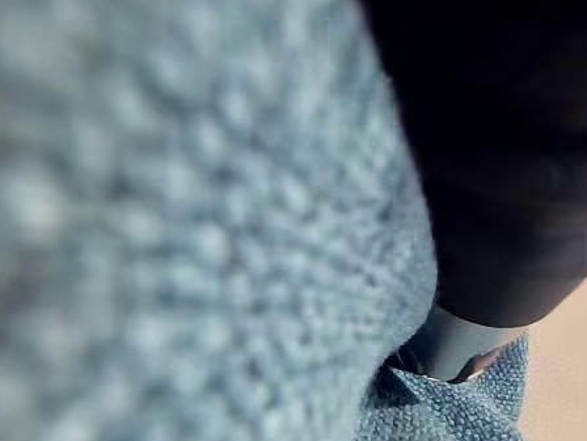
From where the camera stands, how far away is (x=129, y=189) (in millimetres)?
30

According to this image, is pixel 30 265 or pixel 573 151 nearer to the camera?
pixel 30 265

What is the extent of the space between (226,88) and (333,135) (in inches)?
0.47

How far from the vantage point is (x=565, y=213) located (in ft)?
0.23

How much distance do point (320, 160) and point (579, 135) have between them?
0.157 feet

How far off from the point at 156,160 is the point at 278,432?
0.091 ft

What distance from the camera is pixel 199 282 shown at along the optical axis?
0.03 metres

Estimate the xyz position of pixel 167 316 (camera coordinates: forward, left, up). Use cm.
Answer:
(3.2, 1.0, -0.8)

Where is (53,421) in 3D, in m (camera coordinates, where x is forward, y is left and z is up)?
(0.029, 0.017, -0.014)

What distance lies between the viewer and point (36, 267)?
2.9 cm

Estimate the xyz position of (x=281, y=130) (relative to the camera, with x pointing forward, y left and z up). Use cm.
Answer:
(3.5, 0.1, 0.8)

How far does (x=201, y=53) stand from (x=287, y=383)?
3.0 cm

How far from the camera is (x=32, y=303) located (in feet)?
0.10

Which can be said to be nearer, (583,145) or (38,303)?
(38,303)

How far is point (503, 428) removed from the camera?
7.6 cm

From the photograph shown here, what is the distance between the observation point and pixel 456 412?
77mm

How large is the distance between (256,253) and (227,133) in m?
0.01

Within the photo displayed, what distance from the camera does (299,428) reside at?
0.04 meters

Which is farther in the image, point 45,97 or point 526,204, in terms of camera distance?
point 526,204

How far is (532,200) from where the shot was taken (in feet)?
0.22

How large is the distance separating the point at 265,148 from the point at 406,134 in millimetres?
25
